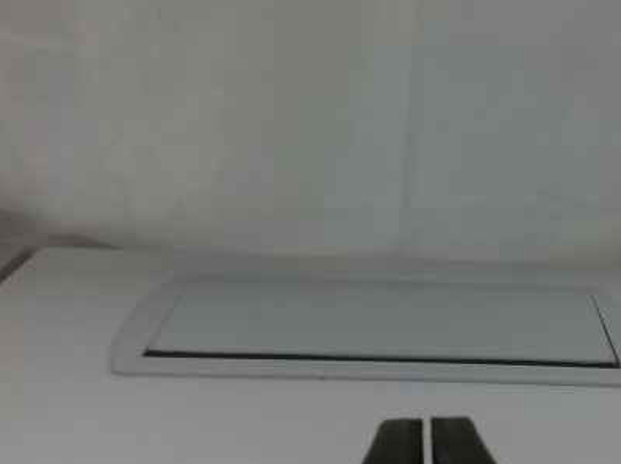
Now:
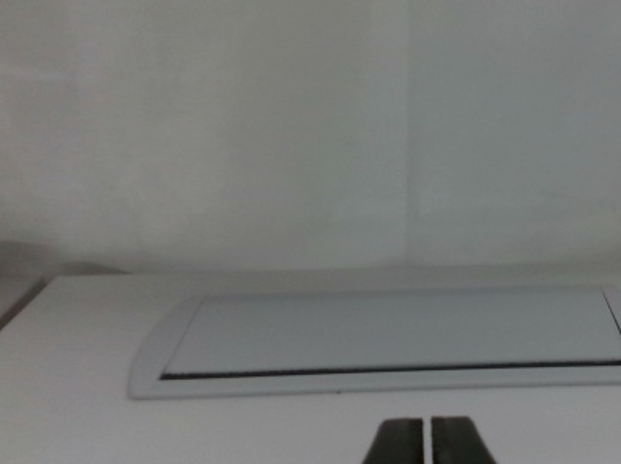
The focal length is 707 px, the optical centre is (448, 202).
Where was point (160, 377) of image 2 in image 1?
[143, 353]
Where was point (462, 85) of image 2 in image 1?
[464, 79]
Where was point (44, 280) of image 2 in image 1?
[29, 250]
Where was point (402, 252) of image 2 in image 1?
[394, 243]
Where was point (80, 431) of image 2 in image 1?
[60, 404]
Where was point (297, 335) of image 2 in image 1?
[285, 319]
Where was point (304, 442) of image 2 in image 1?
[287, 427]
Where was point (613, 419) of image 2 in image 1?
[598, 420]
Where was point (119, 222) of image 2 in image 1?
[109, 196]
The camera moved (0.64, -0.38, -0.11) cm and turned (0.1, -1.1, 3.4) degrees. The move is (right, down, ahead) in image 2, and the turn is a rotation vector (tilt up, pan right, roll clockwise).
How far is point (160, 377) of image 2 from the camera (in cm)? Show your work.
Same point in image 1: (143, 353)
Lens distortion: small
Corrected for the turn = (143, 353) rotated by (-0.1, 1.1, -3.4) degrees = (168, 370)
Parallax in x = 168 − 160 = 8 px, too small to triangulate
Depth by eye ≈ 44.2 cm
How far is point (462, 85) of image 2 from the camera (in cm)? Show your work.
Same point in image 1: (464, 79)
Lens distortion: small
Corrected for the turn = (464, 79) rotated by (-0.1, 1.1, -3.4) degrees = (470, 79)
Parallax in x = 470 − 462 = 8 px, too small to triangulate
Depth by eye ≈ 51.4 cm
